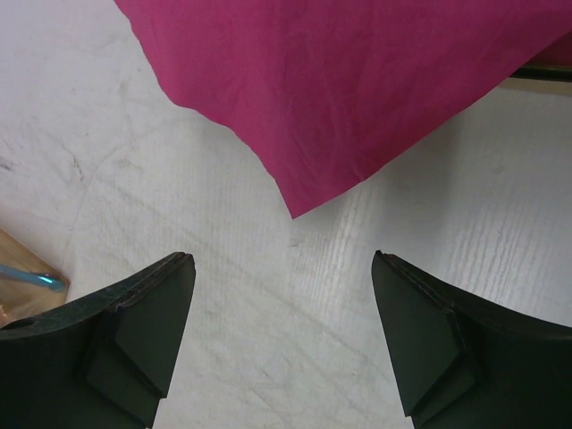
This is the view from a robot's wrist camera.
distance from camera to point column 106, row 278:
287 millimeters.
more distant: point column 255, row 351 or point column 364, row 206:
Point column 255, row 351.
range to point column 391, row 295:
128 millimeters.
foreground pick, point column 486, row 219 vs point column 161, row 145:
Point column 486, row 219.
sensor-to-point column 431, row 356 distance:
94 millimeters.
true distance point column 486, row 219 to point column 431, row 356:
113 millimeters.
